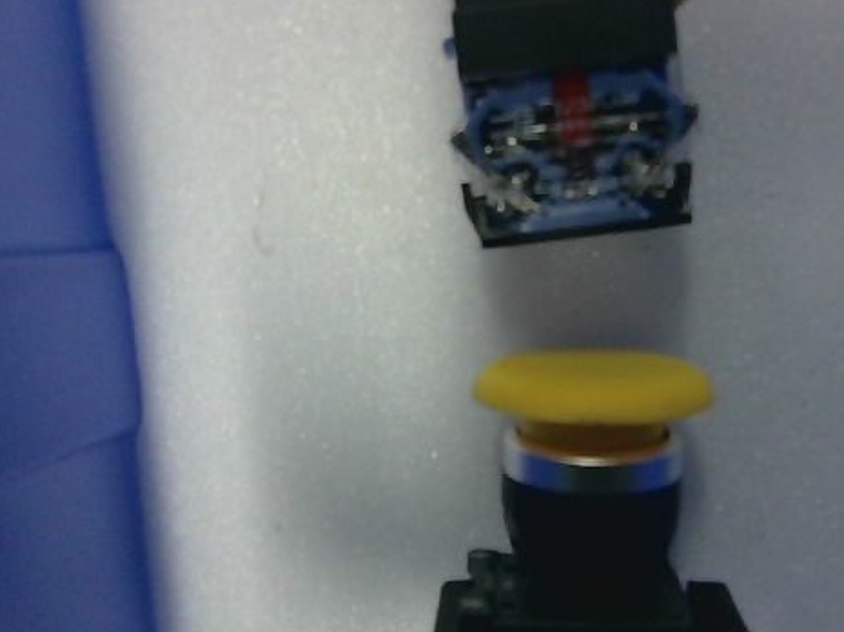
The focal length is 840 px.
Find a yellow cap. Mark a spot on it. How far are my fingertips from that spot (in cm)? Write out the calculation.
Where the fingertips would meet: at (596, 629), depth ≈ 16.0 cm
Yellow cap: at (576, 387), depth ≈ 14.5 cm
Forward = object depth − fingertip depth = 14.5 − 16.0 = -1.5 cm
Right of the fingertips ≈ -0.5 cm
Down from the fingertips ≈ -4.7 cm
Total distance = √(forward² + right² + down²) = √((-1.5)² + (-0.5)² + (-4.7)²) = 5.0 cm
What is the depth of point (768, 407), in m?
0.185
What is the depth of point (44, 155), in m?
0.166
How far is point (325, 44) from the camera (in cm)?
17.8
